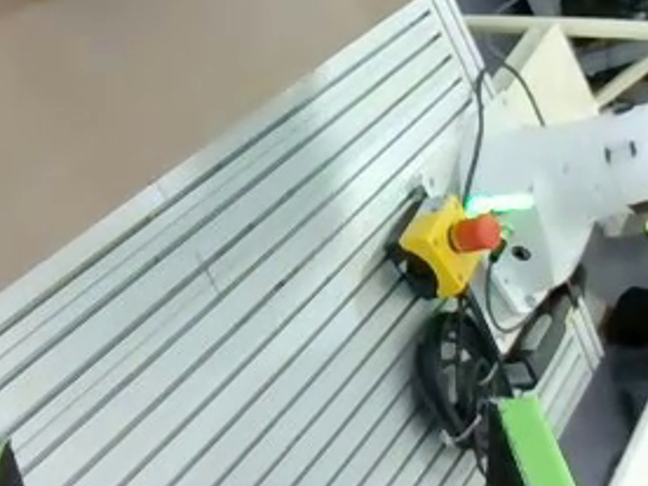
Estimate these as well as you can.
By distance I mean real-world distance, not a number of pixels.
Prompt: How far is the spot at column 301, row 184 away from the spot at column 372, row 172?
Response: Going straight from the spot at column 301, row 184 to the spot at column 372, row 172 covers 10.1 cm.

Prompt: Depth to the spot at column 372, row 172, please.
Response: Measured from the camera, the spot at column 372, row 172 is 86.8 cm away.

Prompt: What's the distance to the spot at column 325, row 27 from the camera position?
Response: The camera is separated from the spot at column 325, row 27 by 63.8 cm.

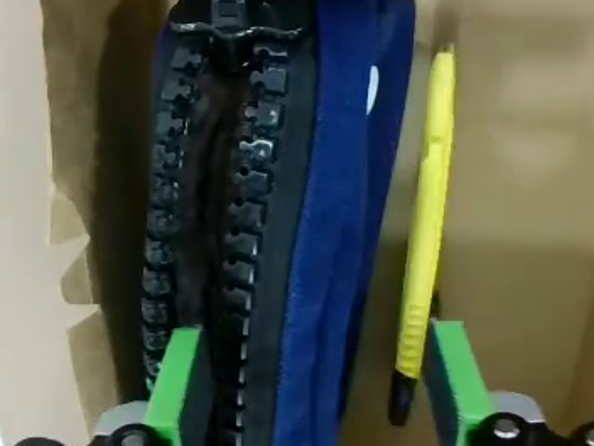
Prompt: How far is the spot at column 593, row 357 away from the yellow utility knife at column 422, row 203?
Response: Going straight from the spot at column 593, row 357 to the yellow utility knife at column 422, row 203 covers 10.4 cm.

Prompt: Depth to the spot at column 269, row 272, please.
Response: Measured from the camera, the spot at column 269, row 272 is 14.4 cm away.

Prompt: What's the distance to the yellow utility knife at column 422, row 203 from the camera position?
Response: The camera is separated from the yellow utility knife at column 422, row 203 by 20.2 cm.

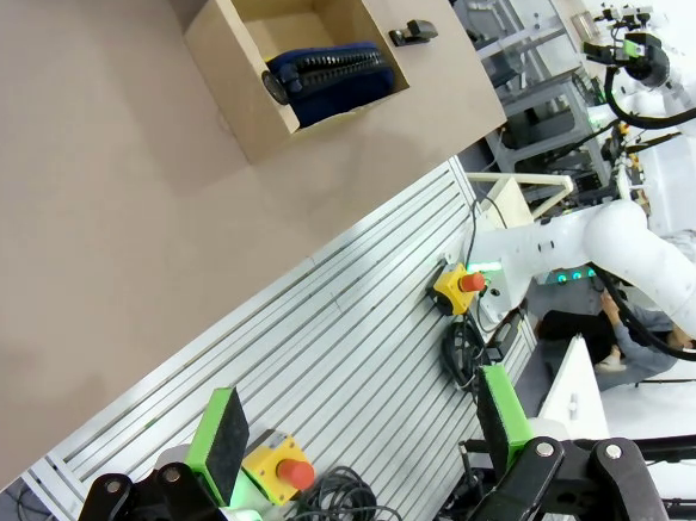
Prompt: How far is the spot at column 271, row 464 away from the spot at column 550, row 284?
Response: Going straight from the spot at column 271, row 464 to the spot at column 550, row 284 covers 263.4 cm.

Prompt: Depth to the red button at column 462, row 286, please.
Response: Measured from the camera, the red button at column 462, row 286 is 82.1 cm away.

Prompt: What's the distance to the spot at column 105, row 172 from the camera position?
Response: The camera is separated from the spot at column 105, row 172 by 37.0 cm.

